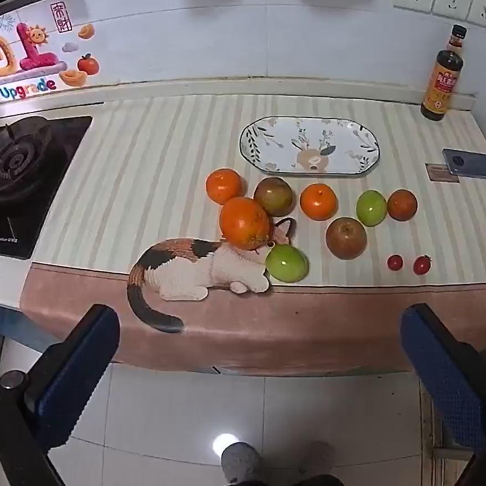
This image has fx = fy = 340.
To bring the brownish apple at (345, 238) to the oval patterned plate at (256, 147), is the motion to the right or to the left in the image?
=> left
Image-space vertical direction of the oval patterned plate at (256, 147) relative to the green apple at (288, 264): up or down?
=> up
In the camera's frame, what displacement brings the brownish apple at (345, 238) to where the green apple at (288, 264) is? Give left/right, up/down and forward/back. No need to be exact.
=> left 9 cm, down 4 cm, back 1 cm
